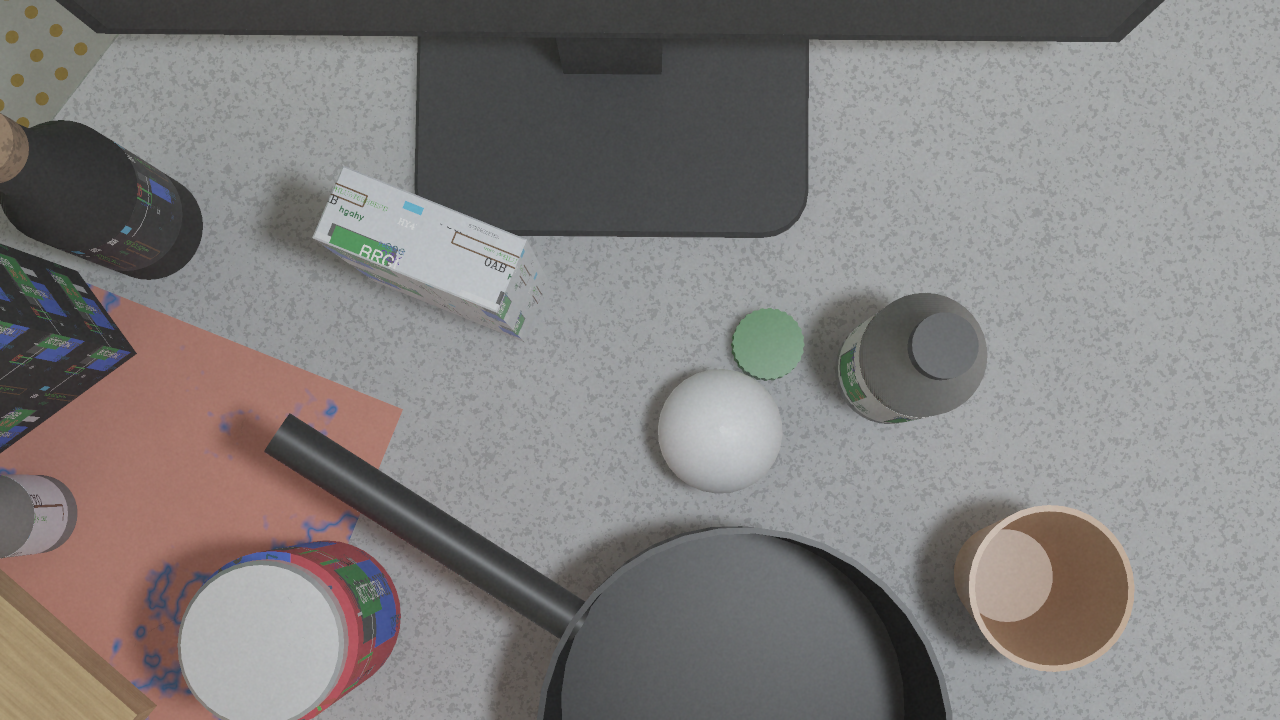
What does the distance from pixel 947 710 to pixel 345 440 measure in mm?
358

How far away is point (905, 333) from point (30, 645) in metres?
0.49

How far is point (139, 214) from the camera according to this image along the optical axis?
0.79 metres

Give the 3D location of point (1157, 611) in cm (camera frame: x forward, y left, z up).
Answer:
(88.0, -28.5, -13.9)

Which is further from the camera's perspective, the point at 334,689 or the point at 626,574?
the point at 626,574

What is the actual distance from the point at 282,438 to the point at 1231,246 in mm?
530

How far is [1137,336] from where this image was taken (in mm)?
891

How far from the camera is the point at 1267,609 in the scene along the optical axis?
880 millimetres

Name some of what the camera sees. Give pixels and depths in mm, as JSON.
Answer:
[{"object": "cup", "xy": [1047, 587], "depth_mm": 877}, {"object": "ball", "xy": [720, 431], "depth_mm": 822}]

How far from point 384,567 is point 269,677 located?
161mm

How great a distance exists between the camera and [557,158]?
0.89 m

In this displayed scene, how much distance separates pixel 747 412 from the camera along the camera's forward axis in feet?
2.71

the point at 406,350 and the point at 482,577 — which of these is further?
the point at 406,350

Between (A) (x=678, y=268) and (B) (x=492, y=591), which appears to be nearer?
(B) (x=492, y=591)

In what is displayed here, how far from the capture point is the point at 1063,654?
79.4 cm

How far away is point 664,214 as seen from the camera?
888 mm

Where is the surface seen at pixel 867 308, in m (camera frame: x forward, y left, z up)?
(0.893, -0.127, 0.029)

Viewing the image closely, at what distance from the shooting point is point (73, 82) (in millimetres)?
1565
